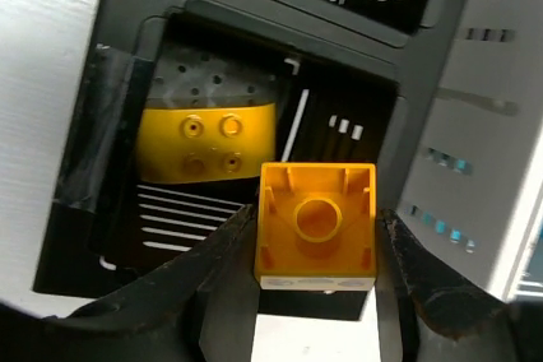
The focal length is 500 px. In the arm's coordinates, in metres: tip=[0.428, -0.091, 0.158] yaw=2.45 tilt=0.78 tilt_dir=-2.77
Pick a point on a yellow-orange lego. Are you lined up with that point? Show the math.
Yellow-orange lego: pixel (316, 205)
Going straight down, the gripper lands at: (319, 218)
Offset right in the image ≈ -0.004 m
Offset up in the image ≈ 0.007 m
Image right, in the arm's axes = (cos(yaw), sin(yaw)) = (cos(2.45), sin(2.45)) = (-0.770, 0.638)
Image up, in the arm's axes = (-sin(yaw), cos(yaw)) = (-0.638, -0.770)
Move = offset right · image right + offset up · image up = -0.004 · (-0.770, 0.638) + 0.007 · (-0.638, -0.770) = (-0.001, -0.008) m
New position = tip + move = (0.428, -0.091) + (-0.001, -0.008) = (0.427, -0.099) m
Length of the move = √((-0.001)² + (-0.008)²) = 0.008 m
Lined up (within 0.02 m)? 0.008 < 0.02, so yes
